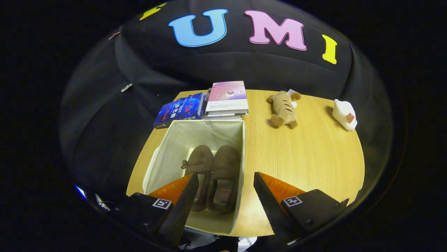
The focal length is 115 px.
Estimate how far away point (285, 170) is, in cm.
31.6
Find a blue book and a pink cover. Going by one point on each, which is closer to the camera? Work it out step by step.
Blue book: at (180, 109), depth ≈ 52.3 cm
Pink cover: at (227, 98), depth ≈ 44.4 cm
Compare the depths: 44.4 < 52.3
Closer to the camera: pink cover
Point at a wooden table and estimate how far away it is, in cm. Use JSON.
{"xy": [308, 154], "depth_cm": 33.5}
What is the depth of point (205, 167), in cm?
26.6
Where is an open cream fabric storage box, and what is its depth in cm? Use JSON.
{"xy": [167, 154], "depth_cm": 25.8}
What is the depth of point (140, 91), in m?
0.686
